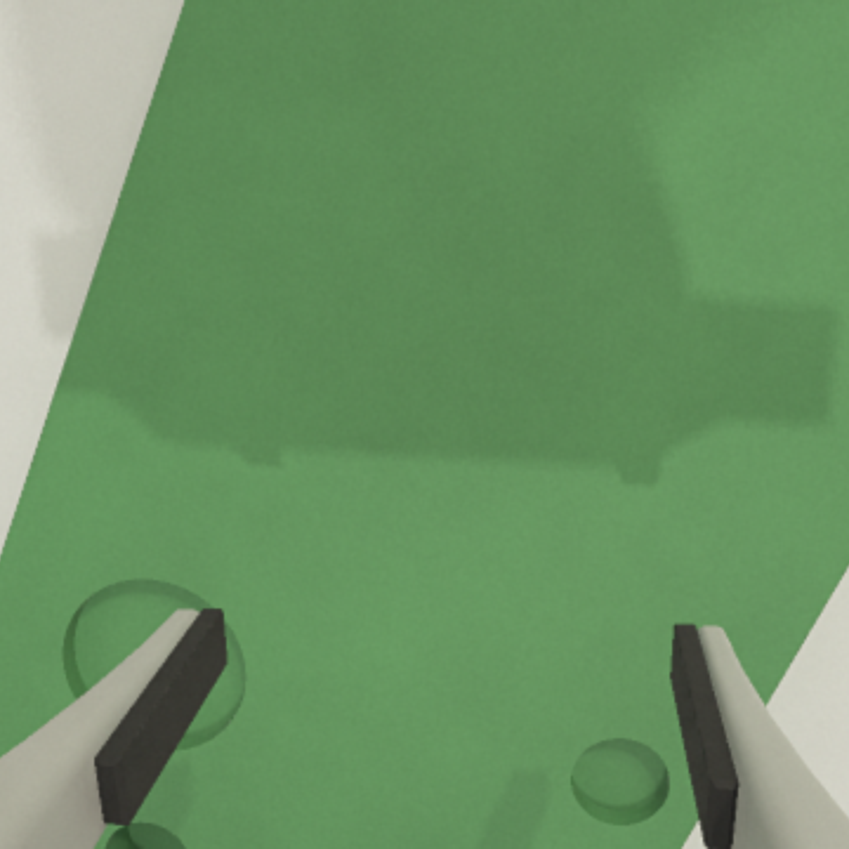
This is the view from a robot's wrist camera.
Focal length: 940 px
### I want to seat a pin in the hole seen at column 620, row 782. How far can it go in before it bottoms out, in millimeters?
3 mm.

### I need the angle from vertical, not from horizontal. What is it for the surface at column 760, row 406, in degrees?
90 deg.

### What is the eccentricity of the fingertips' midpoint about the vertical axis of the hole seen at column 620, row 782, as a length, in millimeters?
43 mm.

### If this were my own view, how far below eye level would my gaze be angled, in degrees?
73 deg.

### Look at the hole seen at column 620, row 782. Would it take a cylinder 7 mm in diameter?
Yes.

